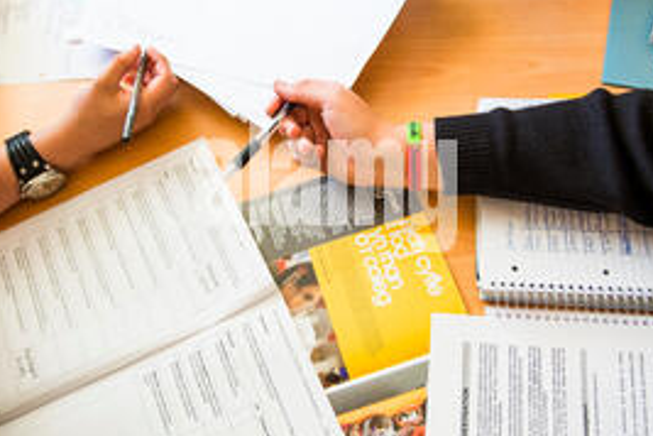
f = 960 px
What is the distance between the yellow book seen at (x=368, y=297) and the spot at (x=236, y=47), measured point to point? approx 28.2 centimeters
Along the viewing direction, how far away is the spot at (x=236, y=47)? Roughly 92.3 centimeters from the viewpoint.
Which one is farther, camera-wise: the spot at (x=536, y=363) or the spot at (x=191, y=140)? The spot at (x=191, y=140) is deeper.
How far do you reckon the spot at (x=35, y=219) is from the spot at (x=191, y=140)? Somewhere around 16.4 centimeters.
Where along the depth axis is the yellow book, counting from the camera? The depth is 82.1 centimeters.
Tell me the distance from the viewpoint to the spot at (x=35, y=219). I'd estimate 89.2 centimeters.
